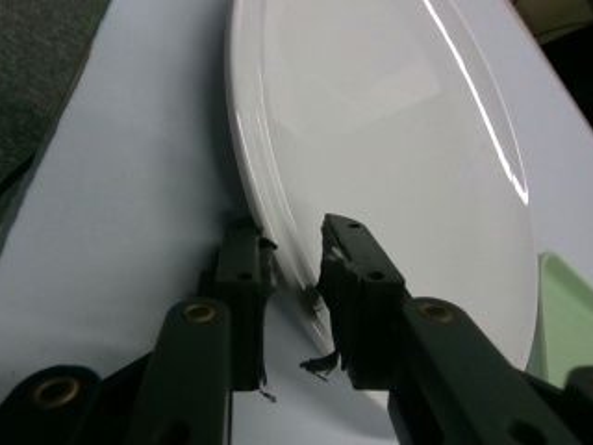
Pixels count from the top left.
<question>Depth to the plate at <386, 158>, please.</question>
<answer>167 millimetres from the camera.</answer>
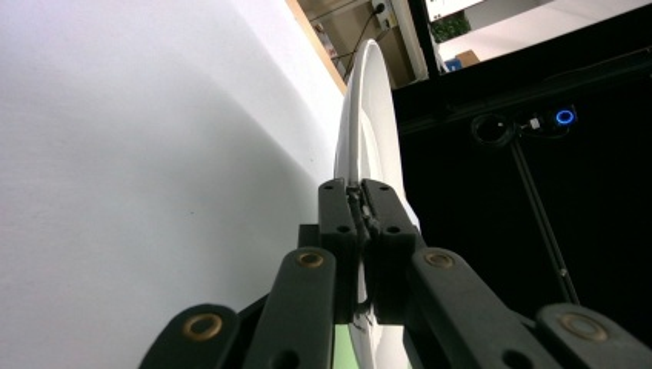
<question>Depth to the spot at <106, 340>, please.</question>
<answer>111 millimetres from the camera.</answer>
